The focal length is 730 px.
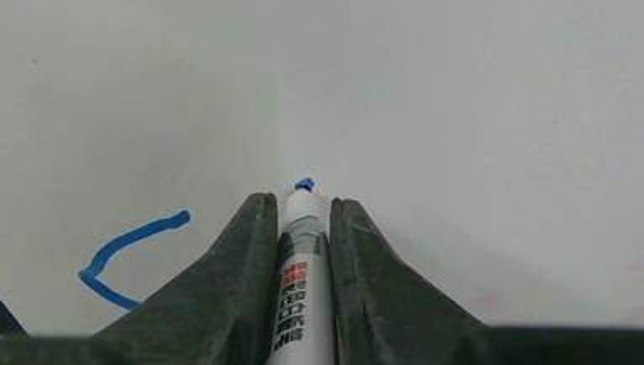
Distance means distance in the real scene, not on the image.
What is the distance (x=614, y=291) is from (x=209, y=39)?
0.135 m

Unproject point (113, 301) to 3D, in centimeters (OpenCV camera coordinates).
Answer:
(-5.6, 3.2, 19.8)

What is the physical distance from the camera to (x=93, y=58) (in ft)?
0.549

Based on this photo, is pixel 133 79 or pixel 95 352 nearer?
pixel 95 352

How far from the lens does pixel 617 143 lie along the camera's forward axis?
0.628 ft

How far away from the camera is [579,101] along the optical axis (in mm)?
185

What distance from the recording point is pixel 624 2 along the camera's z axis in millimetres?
174

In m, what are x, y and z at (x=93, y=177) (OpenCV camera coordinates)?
(-0.057, -0.001, 0.181)

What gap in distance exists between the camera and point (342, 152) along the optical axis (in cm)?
18.5

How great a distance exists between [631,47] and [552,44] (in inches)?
0.82

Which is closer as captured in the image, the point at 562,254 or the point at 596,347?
the point at 596,347

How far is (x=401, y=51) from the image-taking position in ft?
0.571

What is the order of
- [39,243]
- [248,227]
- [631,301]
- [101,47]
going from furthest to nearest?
1. [631,301]
2. [39,243]
3. [101,47]
4. [248,227]

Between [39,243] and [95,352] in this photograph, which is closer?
[95,352]

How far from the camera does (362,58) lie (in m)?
0.174

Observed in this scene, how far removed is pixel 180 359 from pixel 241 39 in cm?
11.0

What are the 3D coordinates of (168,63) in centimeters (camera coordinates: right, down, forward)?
(-3.6, -2.8, 17.0)

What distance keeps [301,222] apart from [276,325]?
0.060 metres

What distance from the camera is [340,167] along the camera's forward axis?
0.612 feet

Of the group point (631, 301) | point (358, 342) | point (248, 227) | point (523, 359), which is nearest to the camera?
point (523, 359)

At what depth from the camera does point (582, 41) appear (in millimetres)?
177

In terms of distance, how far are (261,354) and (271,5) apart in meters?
0.095
